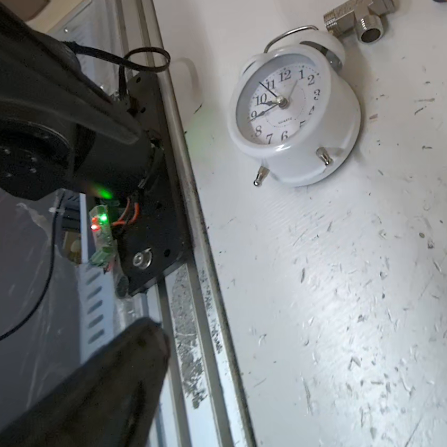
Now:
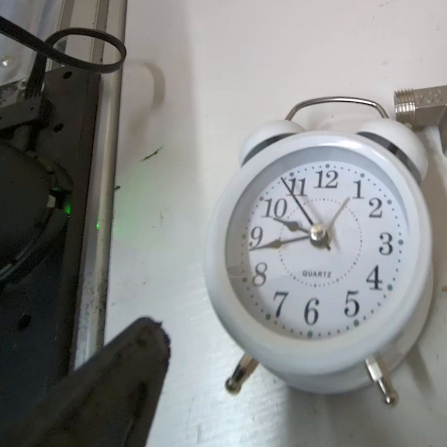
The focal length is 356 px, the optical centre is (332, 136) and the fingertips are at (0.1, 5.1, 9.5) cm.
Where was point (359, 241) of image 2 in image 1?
[304, 98]
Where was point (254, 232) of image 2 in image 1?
[252, 114]
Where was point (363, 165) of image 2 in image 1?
[301, 60]
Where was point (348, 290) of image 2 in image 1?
[300, 121]
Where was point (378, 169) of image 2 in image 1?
[307, 58]
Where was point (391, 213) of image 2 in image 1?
[319, 79]
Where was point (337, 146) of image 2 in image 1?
[284, 54]
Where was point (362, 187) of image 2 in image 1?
[303, 72]
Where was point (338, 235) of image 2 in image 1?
[293, 100]
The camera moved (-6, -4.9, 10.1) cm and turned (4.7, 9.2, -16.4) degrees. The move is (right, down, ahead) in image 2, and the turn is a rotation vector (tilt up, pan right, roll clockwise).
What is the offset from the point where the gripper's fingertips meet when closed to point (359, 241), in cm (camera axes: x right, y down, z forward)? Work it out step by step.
Match in image 1: (304, 98)
Lens distortion: small, but non-square pixels can throw off triangulation
Depth ≈ 12.6 cm
Right of the camera ≈ 1.0 cm
Down from the camera ≈ 3.5 cm
From the fingertips = (right, down, depth) − fingertips = (1.0, 3.5, 12.6) − (0.1, 5.1, 9.5) = (0.9, -1.6, 3.1) cm
Between the fingers? no
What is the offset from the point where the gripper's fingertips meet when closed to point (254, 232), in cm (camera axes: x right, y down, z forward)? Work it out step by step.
Match in image 1: (252, 114)
Lens distortion: small, but non-square pixels can throw off triangulation
Depth ≈ 13.2 cm
Right of the camera ≈ -2.9 cm
Down from the camera ≈ 3.3 cm
From the fingertips = (right, down, depth) − fingertips = (-2.9, 3.3, 13.2) − (0.1, 5.1, 9.5) = (-3.0, -1.8, 3.7) cm
Between the fingers? no
